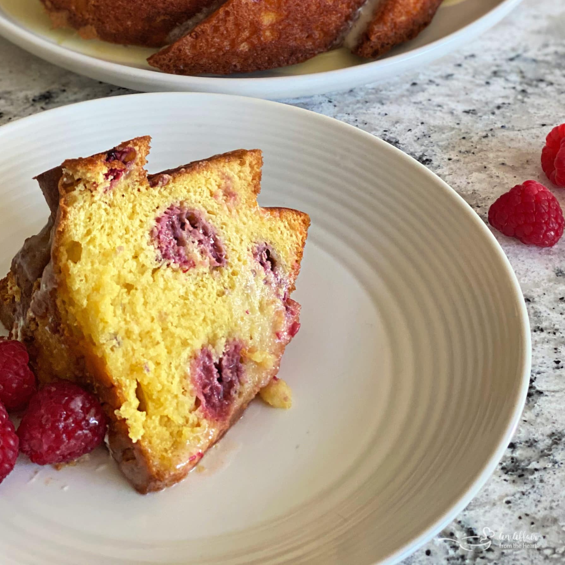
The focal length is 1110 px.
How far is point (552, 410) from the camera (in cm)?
29.4
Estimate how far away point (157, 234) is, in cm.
28.9
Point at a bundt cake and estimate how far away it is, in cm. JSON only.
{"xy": [159, 300], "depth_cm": 28.1}
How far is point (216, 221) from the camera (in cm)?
29.8
